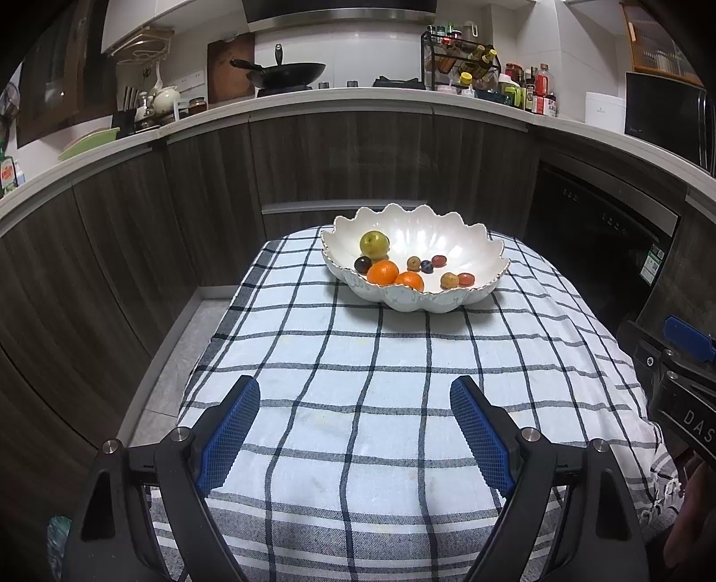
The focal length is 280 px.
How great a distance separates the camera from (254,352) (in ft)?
1.014

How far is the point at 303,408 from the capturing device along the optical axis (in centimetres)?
25.0

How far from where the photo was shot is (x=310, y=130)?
72.5cm

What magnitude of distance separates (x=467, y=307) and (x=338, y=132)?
2.237ft

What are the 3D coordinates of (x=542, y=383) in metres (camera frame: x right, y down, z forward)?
(0.216, 0.090, 0.255)

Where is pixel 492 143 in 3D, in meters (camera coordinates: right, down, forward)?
(0.460, -0.540, 0.722)

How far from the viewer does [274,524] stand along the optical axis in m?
0.159

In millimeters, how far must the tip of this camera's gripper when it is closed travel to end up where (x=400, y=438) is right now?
133

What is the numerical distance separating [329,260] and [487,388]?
0.247 m

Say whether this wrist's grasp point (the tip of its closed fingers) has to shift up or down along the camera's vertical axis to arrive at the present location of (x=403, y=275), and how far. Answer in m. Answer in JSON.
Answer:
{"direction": "up", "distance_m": 0.073}

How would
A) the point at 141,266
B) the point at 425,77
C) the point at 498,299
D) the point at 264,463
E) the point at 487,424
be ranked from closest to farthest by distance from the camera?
the point at 487,424, the point at 264,463, the point at 498,299, the point at 141,266, the point at 425,77

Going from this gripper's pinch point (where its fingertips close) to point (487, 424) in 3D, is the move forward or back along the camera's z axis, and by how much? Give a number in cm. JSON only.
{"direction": "back", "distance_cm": 5.5}

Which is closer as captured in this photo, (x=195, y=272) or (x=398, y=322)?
(x=398, y=322)

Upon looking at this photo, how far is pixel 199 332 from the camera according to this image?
39.59 inches

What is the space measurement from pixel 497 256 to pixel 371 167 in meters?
0.591

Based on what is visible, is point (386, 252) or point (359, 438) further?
point (386, 252)

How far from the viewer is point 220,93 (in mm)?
965

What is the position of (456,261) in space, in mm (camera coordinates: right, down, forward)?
(176, -76, 451)

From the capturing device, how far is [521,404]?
23.7 cm

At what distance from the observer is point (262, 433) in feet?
0.748

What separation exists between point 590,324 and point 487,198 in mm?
687

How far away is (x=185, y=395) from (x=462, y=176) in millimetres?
950

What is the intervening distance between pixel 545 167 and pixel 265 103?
3.038ft

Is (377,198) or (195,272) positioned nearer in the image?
(377,198)

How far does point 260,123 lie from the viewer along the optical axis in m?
0.696

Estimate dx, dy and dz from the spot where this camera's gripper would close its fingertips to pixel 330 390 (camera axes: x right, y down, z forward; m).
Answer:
(-0.025, 0.052, 0.139)

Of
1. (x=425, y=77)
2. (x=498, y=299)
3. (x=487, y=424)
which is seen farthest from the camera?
(x=425, y=77)
